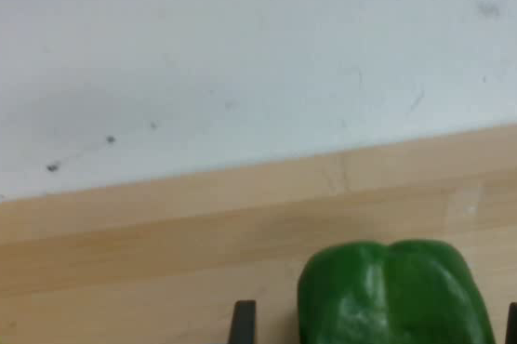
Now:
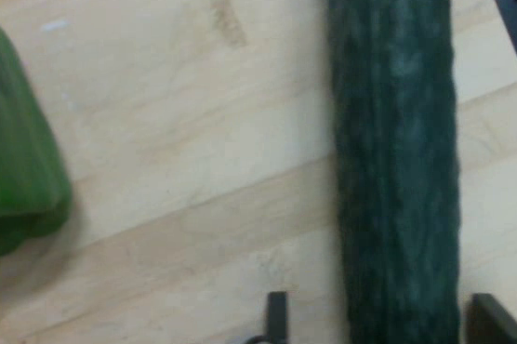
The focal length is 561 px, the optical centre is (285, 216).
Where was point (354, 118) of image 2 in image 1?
out of view
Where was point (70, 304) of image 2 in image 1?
out of view
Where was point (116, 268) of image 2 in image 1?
out of view
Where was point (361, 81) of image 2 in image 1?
out of view
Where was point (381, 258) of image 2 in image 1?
out of view
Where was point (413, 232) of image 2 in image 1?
out of view
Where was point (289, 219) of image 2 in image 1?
out of view
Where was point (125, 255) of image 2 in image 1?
out of view
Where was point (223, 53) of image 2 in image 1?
out of view
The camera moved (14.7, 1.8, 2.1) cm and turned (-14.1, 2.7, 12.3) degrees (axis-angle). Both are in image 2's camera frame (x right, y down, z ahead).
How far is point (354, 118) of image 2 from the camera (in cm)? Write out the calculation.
In image 1: out of view, so can't triangulate
Depth ≈ 17.0 cm
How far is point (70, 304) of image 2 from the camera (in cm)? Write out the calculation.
In image 1: out of view, so can't triangulate
Depth ≈ 21.6 cm
